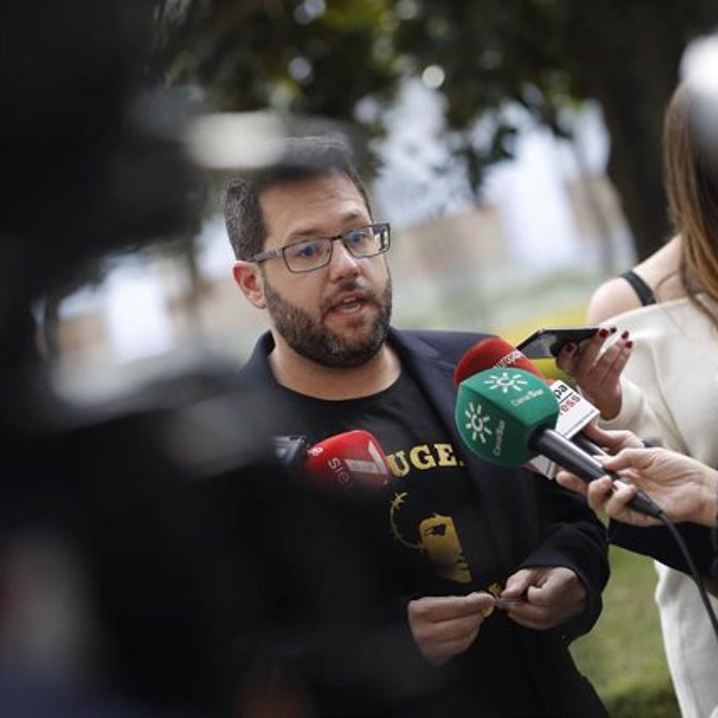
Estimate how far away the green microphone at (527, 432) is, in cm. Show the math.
Edges: (460, 435), (656, 505)
Physical span across the line of sight ≈ 31.2 cm
Span in pixels = √((656 − 460)² + (505 − 435)²) = 208 px
Focal length ≈ 1380 px
Distance from the camera = focal length × physical span ÷ span in pixels = 1380 × 31.2 ÷ 208 = 207.0 cm
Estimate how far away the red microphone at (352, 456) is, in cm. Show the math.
Edges: (303, 462), (387, 462)
Physical span across the line of sight ≈ 12.7 cm
Span in pixels = 387 − 303 = 84 px
Distance from the camera = focal length × physical span ÷ span in pixels = 1380 × 12.7 ÷ 84 = 208.6 cm
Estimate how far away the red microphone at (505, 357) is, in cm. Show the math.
Edges: (454, 381), (545, 376)
Physical span across the line of sight ≈ 15.6 cm
Span in pixels = √((545 − 454)² + (381 − 376)²) = 91 px
Distance from the camera = focal length × physical span ÷ span in pixels = 1380 × 15.6 ÷ 91 = 236.6 cm
